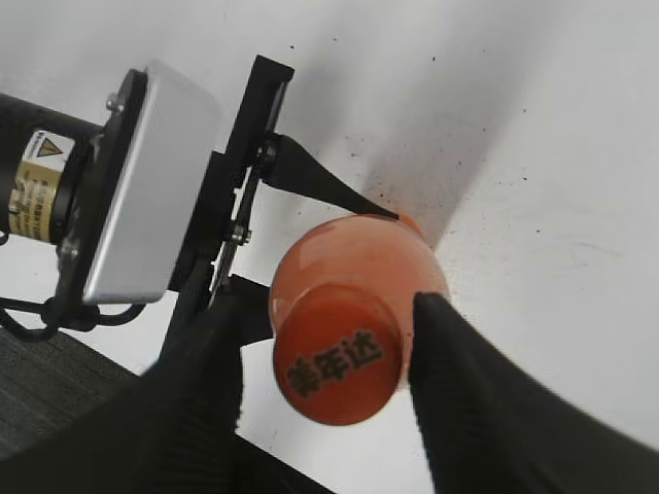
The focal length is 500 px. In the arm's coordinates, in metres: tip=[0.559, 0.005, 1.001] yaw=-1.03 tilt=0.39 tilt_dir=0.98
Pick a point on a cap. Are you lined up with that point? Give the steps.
Cap: at (339, 366)
Spot straight below the gripper: (326, 334)
Gap right in the picture ≈ 0.005 m
Gap up in the picture ≈ -0.004 m
Picture right, in the arm's axes = (cos(yaw), sin(yaw)) = (cos(-1.03), sin(-1.03)) = (0.515, -0.857)
Picture up, in the arm's axes = (-sin(yaw), cos(yaw)) = (0.857, 0.515)
Move = gap right · picture right + gap up · picture up = 0.005 · (0.515, -0.857) + (-0.004) · (0.857, 0.515) = (-0.001, -0.006) m
New position = tip + move = (0.559, 0.005) + (-0.001, -0.006) = (0.558, -0.001) m
Length of the move = √((-0.001)² + (-0.006)²) = 0.006 m
Lined up (within 0.02 m)? 0.006 < 0.02, so yes
